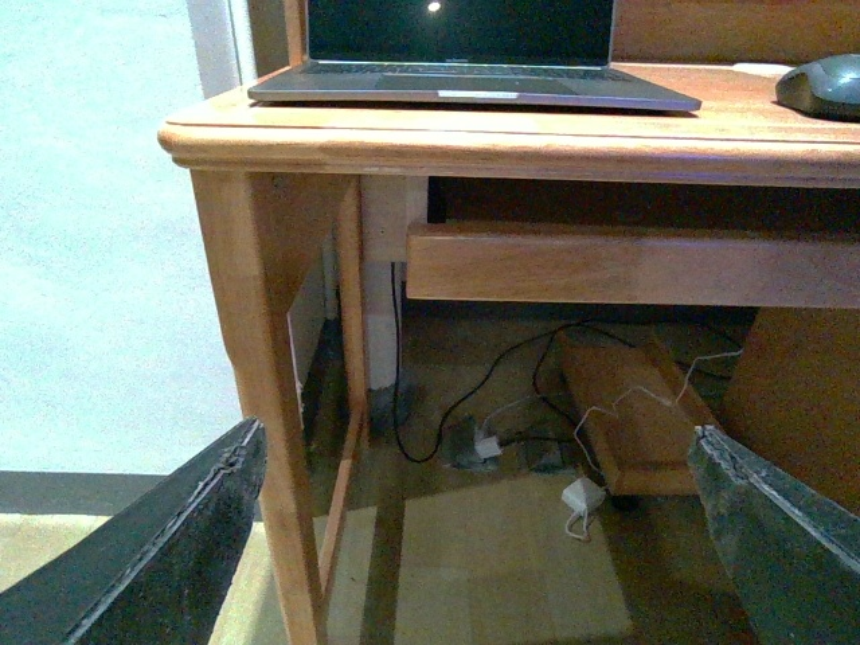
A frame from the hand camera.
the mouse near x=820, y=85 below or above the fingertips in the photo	Above
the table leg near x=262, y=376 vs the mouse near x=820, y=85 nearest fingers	The table leg
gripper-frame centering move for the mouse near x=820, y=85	Right: 25.6 cm, up: 3.3 cm
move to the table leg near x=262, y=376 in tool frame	Left: 13.2 cm, down: 16.0 cm, forward: 25.1 cm
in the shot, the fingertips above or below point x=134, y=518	Above
